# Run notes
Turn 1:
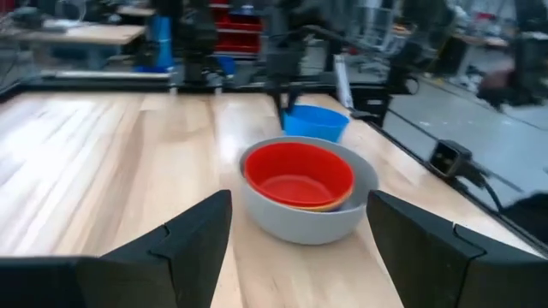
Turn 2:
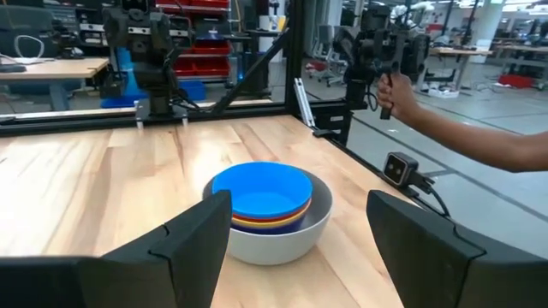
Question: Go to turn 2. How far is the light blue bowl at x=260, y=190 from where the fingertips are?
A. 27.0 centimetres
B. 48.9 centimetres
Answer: A

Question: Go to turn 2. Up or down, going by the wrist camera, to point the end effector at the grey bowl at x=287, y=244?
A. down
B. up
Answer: A

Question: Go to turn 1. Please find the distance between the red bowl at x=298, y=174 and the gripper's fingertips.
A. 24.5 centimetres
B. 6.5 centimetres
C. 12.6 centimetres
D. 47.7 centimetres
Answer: A

